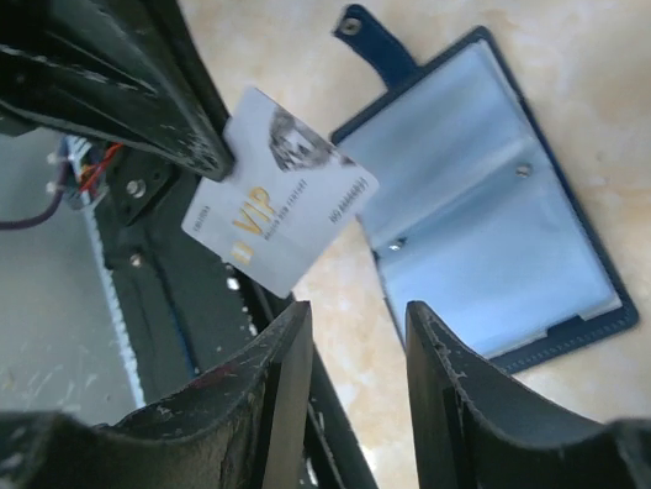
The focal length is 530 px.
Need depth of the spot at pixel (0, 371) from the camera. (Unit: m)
About 0.531m

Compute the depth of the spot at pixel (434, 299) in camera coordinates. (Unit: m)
About 0.249m

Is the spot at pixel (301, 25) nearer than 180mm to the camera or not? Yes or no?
No

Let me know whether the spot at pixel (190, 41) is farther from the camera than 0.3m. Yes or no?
No

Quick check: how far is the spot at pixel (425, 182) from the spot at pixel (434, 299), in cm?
About 5.8cm

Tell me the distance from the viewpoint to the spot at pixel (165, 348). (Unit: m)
About 0.378m

